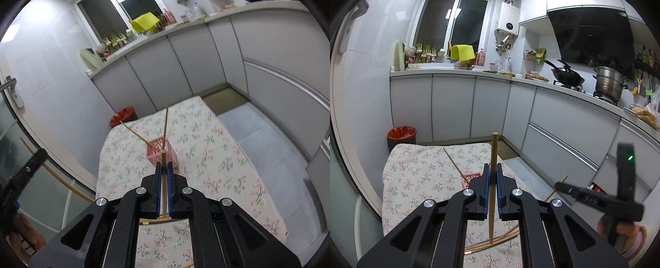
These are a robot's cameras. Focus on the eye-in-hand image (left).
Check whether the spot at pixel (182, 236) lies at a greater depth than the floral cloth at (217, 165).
no

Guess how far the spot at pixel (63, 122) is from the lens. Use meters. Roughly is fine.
around 0.58 m

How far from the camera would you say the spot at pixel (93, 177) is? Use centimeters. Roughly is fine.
around 53 cm

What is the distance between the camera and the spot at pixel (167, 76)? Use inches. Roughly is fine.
around 42 in

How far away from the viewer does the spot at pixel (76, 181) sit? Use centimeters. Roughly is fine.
around 43 cm

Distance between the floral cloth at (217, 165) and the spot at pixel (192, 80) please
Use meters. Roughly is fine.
around 0.98 m

